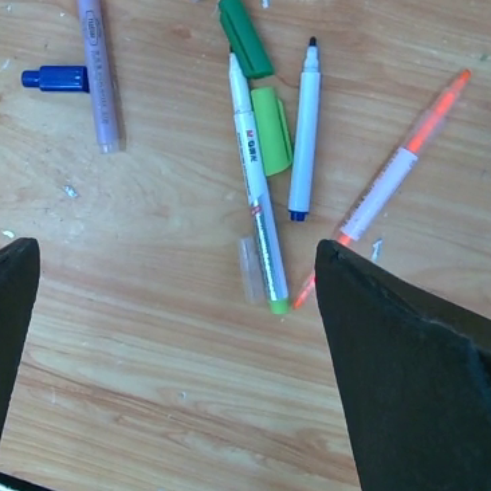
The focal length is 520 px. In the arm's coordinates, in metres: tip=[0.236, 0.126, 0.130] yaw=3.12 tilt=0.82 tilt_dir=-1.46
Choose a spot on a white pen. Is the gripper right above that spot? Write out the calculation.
White pen: pixel (310, 78)
Going straight down, the gripper lands at: (198, 206)
Offset right in the image ≈ 0.054 m
Offset up in the image ≈ 0.063 m
Image right, in the arm's axes = (cos(yaw), sin(yaw)) = (cos(3.12), sin(3.12)) = (-1.000, 0.022)
Image up, in the arm's axes = (-sin(yaw), cos(yaw)) = (-0.022, -1.000)
Move = offset right × image right + offset up × image up = 0.054 × (-1.000, 0.022) + 0.063 × (-0.022, -1.000) = (-0.055, -0.062) m
Goal = tip + move = (0.236, 0.126) + (-0.055, -0.062) = (0.181, 0.064) m
Length of the move = √((-0.055)² + (-0.062)²) = 0.083 m
Lined up (within 0.02 m)? 0.083 ≥ 0.02, so no
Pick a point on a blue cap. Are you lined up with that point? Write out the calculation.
Blue cap: pixel (51, 78)
Going straight down, the gripper lands at: (198, 206)
Offset right in the image ≈ -0.072 m
Offset up in the image ≈ 0.063 m
Image right, in the arm's axes = (cos(yaw), sin(yaw)) = (cos(3.12), sin(3.12)) = (-1.000, 0.022)
Image up, in the arm's axes = (-sin(yaw), cos(yaw)) = (-0.022, -1.000)
Move = offset right × image right + offset up × image up = -0.072 × (-1.000, 0.022) + 0.063 × (-0.022, -1.000) = (0.071, -0.065) m
Goal = tip + move = (0.236, 0.126) + (0.071, -0.065) = (0.307, 0.061) m
Length of the move = √(0.071² + (-0.065)²) = 0.096 m
Lined up (within 0.02 m)? 0.096 ≥ 0.02, so no
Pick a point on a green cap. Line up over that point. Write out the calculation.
Green cap: pixel (244, 40)
Going straight down, the gripper lands at: (198, 206)
Offset right in the image ≈ 0.023 m
Offset up in the image ≈ 0.081 m
Image right, in the arm's axes = (cos(yaw), sin(yaw)) = (cos(3.12), sin(3.12)) = (-1.000, 0.022)
Image up, in the arm's axes = (-sin(yaw), cos(yaw)) = (-0.022, -1.000)
Move = offset right × image right + offset up × image up = 0.023 × (-1.000, 0.022) + 0.081 × (-0.022, -1.000) = (-0.025, -0.080) m
Goal = tip + move = (0.236, 0.126) + (-0.025, -0.080) = (0.211, 0.046) m
Length of the move = √((-0.025)² + (-0.080)²) = 0.084 m
Lined up already (within 0.02 m)? 0.084 ≥ 0.02, so no
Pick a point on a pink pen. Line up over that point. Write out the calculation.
Pink pen: pixel (101, 87)
Going straight down, the gripper lands at: (198, 206)
Offset right in the image ≈ -0.047 m
Offset up in the image ≈ 0.059 m
Image right, in the arm's axes = (cos(yaw), sin(yaw)) = (cos(3.12), sin(3.12)) = (-1.000, 0.022)
Image up, in the arm's axes = (-sin(yaw), cos(yaw)) = (-0.022, -1.000)
Move = offset right × image right + offset up × image up = -0.047 × (-1.000, 0.022) + 0.059 × (-0.022, -1.000) = (0.046, -0.060) m
Goal = tip + move = (0.236, 0.126) + (0.046, -0.060) = (0.282, 0.066) m
Length of the move = √(0.046² + (-0.060)²) = 0.076 m
Lined up already (within 0.02 m)? 0.076 ≥ 0.02, so no
